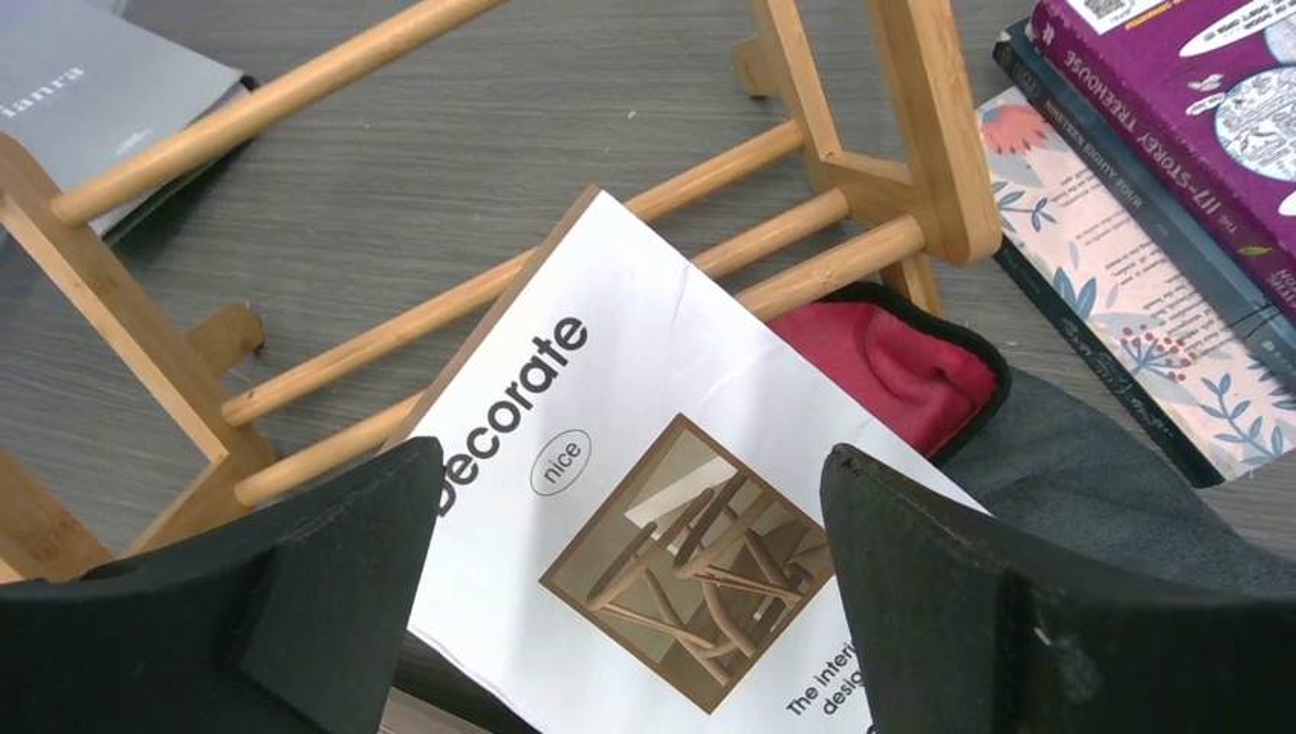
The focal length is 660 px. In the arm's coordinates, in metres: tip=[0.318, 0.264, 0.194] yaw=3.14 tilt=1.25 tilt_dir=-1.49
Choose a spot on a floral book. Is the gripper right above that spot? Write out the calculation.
Floral book: at (1212, 405)
Where the gripper would land: (683, 510)
Gap right in the image: about 0.205 m
Gap up in the image: about 0.046 m
Image right, in the arm's axes = (cos(yaw), sin(yaw)) = (cos(3.14), sin(3.14)) = (-1.000, 0.002)
Image up, in the arm's axes = (-sin(yaw), cos(yaw)) = (-0.002, -1.000)
Move = gap right * image right + gap up * image up = 0.205 * (-1.000, 0.002) + 0.046 * (-0.002, -1.000) = (-0.205, -0.046) m
Target = tip + move = (0.318, 0.264) + (-0.205, -0.046) = (0.113, 0.218) m
Length of the move = sqrt((-0.205)^2 + (-0.046)^2) = 0.210 m
Lined up (within 0.02 m)? 0.210 >= 0.02, so no
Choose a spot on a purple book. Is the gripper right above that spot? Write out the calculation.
Purple book: at (1180, 68)
Where the gripper would land: (683, 510)
Gap right in the image: about 0.205 m
Gap up in the image: about 0.176 m
Image right, in the arm's axes = (cos(yaw), sin(yaw)) = (cos(3.14), sin(3.14)) = (-1.000, 0.002)
Image up, in the arm's axes = (-sin(yaw), cos(yaw)) = (-0.002, -1.000)
Move = gap right * image right + gap up * image up = 0.205 * (-1.000, 0.002) + 0.176 * (-0.002, -1.000) = (-0.205, -0.176) m
Target = tip + move = (0.318, 0.264) + (-0.205, -0.176) = (0.113, 0.088) m
Length of the move = sqrt((-0.205)^2 + (-0.176)^2) = 0.270 m
Lined up (within 0.02 m)? 0.270 >= 0.02, so no
